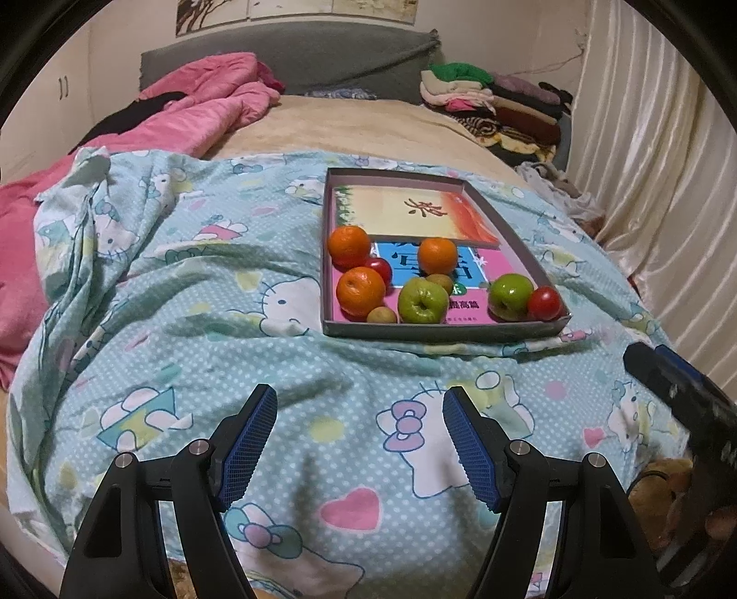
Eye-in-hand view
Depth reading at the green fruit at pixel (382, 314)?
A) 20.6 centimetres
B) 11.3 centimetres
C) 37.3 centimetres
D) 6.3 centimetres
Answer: A
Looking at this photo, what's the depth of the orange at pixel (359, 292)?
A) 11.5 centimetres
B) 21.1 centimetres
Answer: B
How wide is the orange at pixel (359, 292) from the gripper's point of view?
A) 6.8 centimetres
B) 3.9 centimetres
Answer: B
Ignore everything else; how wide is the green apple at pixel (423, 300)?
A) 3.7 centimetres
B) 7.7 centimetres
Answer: A
